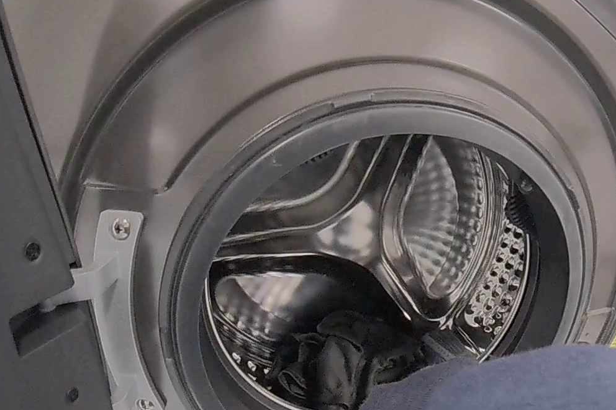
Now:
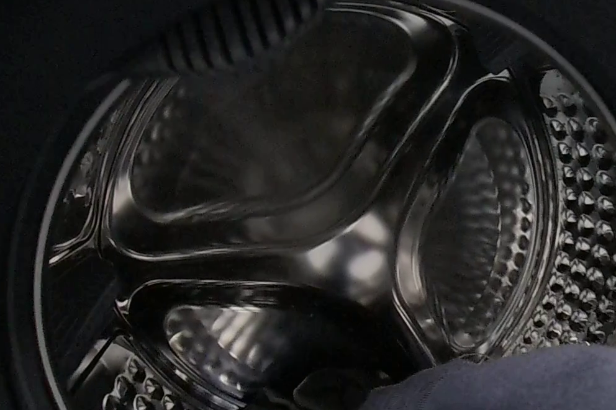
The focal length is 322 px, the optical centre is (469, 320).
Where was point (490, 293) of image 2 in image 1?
[453, 255]
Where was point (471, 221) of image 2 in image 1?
[433, 203]
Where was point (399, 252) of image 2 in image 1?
[384, 227]
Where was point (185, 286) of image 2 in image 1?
[232, 261]
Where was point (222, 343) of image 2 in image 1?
[257, 302]
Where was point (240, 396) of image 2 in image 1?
[270, 342]
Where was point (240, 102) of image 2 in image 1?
hidden
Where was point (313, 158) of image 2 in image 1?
[320, 167]
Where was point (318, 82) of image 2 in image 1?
hidden
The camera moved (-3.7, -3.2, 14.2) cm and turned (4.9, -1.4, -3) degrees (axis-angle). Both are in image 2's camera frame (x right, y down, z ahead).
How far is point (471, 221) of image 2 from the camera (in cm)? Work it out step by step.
Match in image 1: (433, 203)
Lens distortion: small
Without the rotation = (433, 203) rotated by (-4.9, 1.4, 3) degrees = (447, 232)
Disparity in x = 447 - 471 = -24 px
Pixels from centre = 447 - 469 = -22 px
Depth = (focal length * move right - pixels from centre * move ahead) / disparity = (322 * (-3.7) - (-22) * 14.2) / (-24) = (-1191.4 - (-312.4)) / (-24) = -879 / (-24) = 36.6 cm
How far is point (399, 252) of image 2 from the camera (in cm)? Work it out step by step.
Match in image 1: (384, 227)
Lens distortion: small
Without the rotation = (384, 227) rotated by (-4.9, 1.4, 3) degrees = (398, 253)
Disparity in x = 398 - 399 = -1 px, too small to triangulate
Depth ~ 31.6 cm
